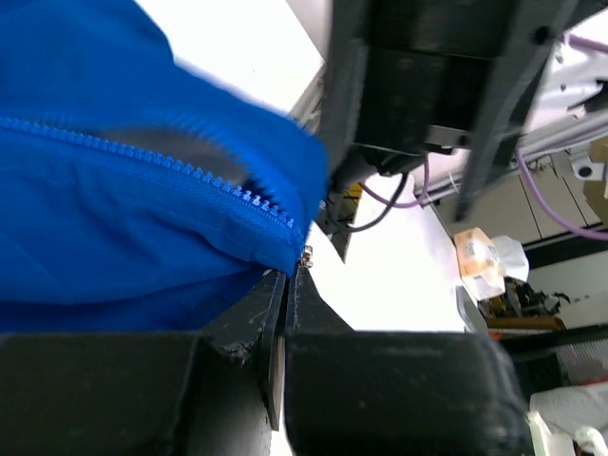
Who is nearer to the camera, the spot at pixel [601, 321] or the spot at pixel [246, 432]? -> spot at pixel [246, 432]
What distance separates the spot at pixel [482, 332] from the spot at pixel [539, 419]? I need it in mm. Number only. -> 204
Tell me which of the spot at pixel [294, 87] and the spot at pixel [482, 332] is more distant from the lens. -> spot at pixel [482, 332]
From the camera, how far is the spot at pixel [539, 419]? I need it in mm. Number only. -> 759
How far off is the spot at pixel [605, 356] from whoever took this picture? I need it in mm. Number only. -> 3468
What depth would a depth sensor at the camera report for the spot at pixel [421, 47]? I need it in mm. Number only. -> 183
